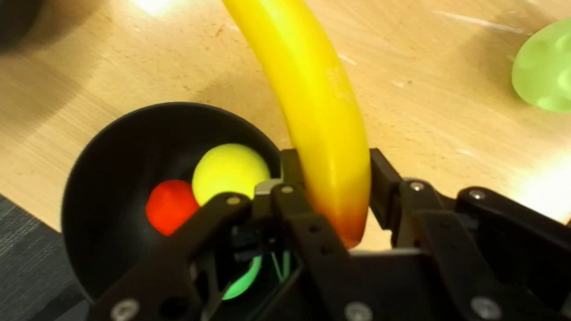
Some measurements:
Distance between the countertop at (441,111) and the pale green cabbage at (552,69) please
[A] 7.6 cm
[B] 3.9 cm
A
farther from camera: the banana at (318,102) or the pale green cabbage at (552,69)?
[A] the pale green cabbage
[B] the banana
A
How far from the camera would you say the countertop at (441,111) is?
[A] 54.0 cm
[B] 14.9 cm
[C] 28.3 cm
C
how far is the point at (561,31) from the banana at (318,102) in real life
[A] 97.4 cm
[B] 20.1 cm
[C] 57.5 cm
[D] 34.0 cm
B
